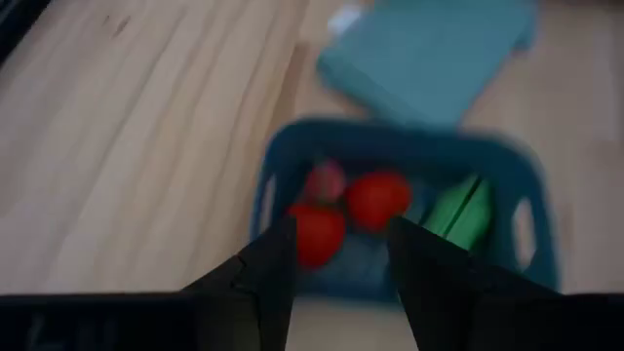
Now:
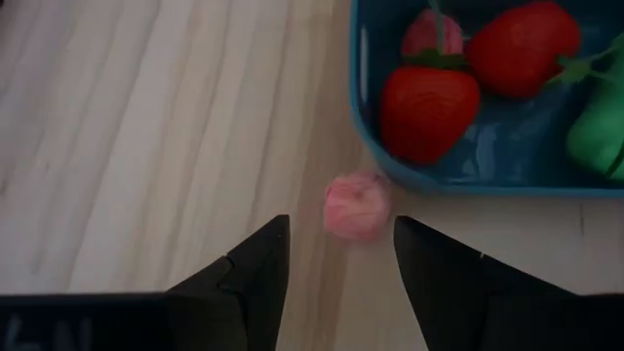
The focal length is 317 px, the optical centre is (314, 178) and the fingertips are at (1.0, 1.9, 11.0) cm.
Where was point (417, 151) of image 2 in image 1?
[305, 261]
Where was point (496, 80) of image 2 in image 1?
[358, 220]
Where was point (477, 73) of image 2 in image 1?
[350, 210]
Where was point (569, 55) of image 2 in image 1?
[402, 209]
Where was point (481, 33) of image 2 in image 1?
[353, 186]
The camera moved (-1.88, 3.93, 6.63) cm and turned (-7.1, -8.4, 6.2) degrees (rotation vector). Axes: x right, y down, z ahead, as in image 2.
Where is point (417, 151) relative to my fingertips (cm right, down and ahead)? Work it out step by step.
Match in image 1: (305, 261)
Lens distortion: small
With the camera's turn undone = (305, 261) rotated by (7.1, 8.4, -6.2) degrees = (358, 219)
Disparity in y = 219 - 151 = 68 px
Pixels from centre = 219 - 178 = 41 px
Depth = (focal length × move down - pixels from centre × move ahead) / disparity = (317 × 3.93 - 41 × 6.63) / 68 = (1245.81 - 271.83) / 68 = 973.98 / 68 = 14.3 cm
Right of the camera = (x - centre x) × depth / focal length = (417 - 314) × 14.3 / 317 = 4.6 cm
Down from the camera = (y - centre y) × depth / focal length = (151 - 178) × 14.3 / 317 = -1.2 cm
From the fingertips = (right, down, depth) - fingertips = (4.6, -1.2, 14.3) - (1.0, 1.9, 11.0) = (3.6, -3.1, 3.3) cm
Between the fingers? no
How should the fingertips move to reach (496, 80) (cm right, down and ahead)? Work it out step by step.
Match in image 1: (358, 220)
Lens distortion: small
With the camera's turn undone = (358, 220) rotated by (7.1, 8.4, -6.2) degrees = (408, 174)
Disparity in y = 174 - 80 = 94 px
Pixels from centre = 174 - 178 = -4 px
Depth = (focal length × move down - pixels from centre × move ahead) / disparity = (317 × 3.93 - (-4) × 6.63) / 94 = (1245.81 - (-26.52)) / 94 = 1272.33 / 94 = 13.5 cm
Right of the camera = (x - centre x) × depth / focal length = (496 - 314) × 13.5 / 317 = 7.8 cm
Down from the camera = (y - centre y) × depth / focal length = (80 - 178) × 13.5 / 317 = -4.2 cm
From the fingertips = (right, down, depth) - fingertips = (7.8, -4.2, 13.5) - (1.0, 1.9, 11.0) = (6.8, -6.1, 2.5) cm
Between the fingers? no
